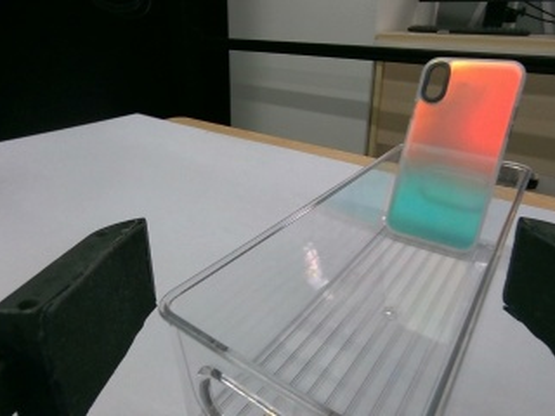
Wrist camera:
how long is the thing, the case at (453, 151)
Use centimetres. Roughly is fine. It comes to about 14 centimetres.
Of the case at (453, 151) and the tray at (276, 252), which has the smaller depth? The tray is nearer.
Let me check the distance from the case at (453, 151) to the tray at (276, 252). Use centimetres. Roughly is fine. It's about 18 centimetres.
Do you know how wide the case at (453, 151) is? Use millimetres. Looks like 71 millimetres.
